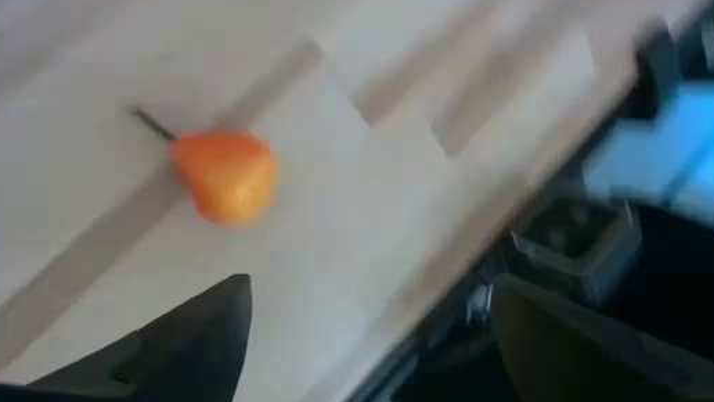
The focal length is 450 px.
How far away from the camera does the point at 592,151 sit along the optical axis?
274 millimetres

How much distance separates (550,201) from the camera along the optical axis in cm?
23.9

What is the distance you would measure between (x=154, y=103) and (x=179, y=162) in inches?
0.86

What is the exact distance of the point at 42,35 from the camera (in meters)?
0.12

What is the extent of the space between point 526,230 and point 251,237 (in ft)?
0.47

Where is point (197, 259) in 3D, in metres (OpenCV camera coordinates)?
(-0.059, 0.022, 0.162)

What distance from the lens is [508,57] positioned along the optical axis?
0.22 meters

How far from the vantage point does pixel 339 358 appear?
207 mm

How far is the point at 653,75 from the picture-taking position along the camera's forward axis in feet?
0.91

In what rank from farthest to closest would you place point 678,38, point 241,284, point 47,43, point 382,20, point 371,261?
1. point 678,38
2. point 371,261
3. point 382,20
4. point 47,43
5. point 241,284

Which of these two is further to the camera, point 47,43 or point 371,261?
point 371,261

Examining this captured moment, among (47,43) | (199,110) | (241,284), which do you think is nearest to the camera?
(241,284)

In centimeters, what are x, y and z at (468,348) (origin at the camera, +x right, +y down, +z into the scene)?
(5.7, 7.6, 23.1)

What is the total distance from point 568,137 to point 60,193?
0.813ft

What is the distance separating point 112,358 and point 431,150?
0.17 metres

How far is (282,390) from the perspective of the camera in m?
0.19

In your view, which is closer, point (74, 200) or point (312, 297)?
point (74, 200)

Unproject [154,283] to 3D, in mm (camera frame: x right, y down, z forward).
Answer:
(-72, 29, 155)

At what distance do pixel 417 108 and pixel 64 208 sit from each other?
141 millimetres

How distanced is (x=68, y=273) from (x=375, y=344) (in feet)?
0.45

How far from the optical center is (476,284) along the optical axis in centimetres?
24.1

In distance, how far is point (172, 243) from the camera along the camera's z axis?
0.16 m

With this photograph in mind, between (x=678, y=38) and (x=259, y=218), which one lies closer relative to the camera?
(x=259, y=218)
